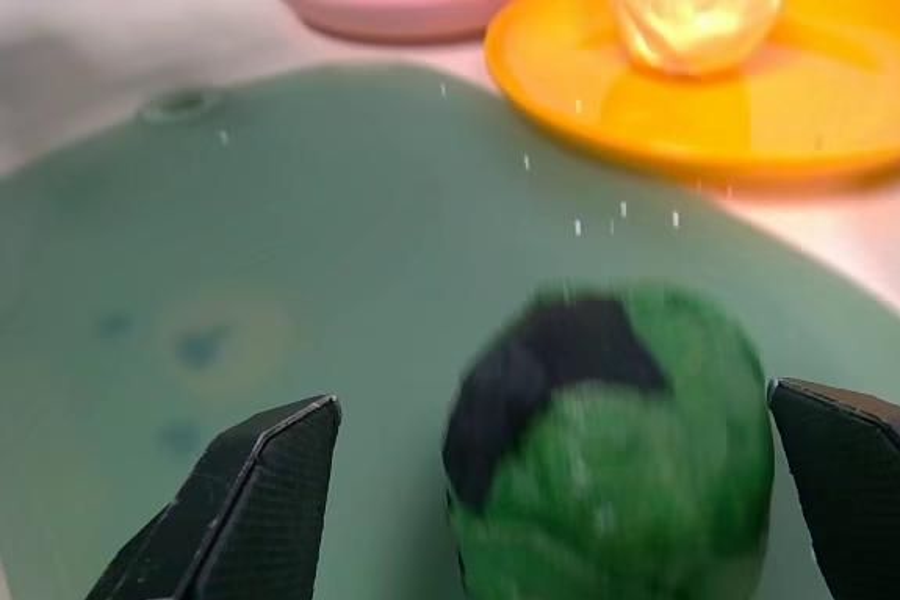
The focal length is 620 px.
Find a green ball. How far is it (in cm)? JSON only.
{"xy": [611, 462], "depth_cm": 8.2}
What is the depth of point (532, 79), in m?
0.261
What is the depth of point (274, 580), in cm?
7.1
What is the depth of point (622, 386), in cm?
8.8
